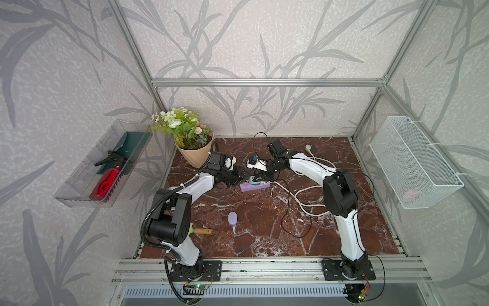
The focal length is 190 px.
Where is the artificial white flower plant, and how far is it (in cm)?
(182, 123), 88.7 cm
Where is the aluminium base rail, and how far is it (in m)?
(397, 270), 0.763 m
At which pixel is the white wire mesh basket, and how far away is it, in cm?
(422, 180), 62.2 cm
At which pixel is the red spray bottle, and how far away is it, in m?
(108, 179), 0.613 m
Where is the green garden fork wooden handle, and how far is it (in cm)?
(202, 231), 83.2 cm
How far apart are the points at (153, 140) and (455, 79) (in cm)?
132.4
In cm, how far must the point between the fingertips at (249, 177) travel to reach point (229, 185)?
10.8
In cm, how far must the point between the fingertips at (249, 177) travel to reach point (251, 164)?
10.9
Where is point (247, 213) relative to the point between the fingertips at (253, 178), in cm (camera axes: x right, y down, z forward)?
-2.7, 16.4, -1.1
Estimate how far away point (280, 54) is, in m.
0.88
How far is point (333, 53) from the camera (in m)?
0.88
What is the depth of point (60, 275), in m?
0.55
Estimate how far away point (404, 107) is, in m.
0.83
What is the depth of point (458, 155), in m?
0.64
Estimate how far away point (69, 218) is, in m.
0.57
